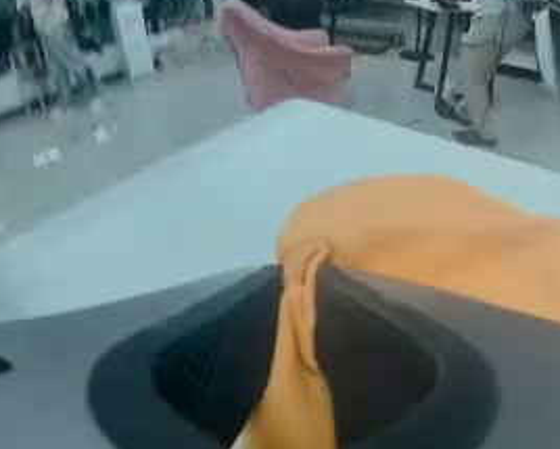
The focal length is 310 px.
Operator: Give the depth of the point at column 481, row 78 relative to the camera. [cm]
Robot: Estimated at 147.7 cm.
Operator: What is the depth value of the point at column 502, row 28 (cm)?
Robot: 123.2 cm or so.
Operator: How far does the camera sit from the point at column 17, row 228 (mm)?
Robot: 1495 mm, roughly.
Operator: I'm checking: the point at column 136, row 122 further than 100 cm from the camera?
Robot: yes
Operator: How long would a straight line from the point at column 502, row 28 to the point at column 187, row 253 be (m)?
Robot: 1.895 m
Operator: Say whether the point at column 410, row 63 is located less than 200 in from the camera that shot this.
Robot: yes
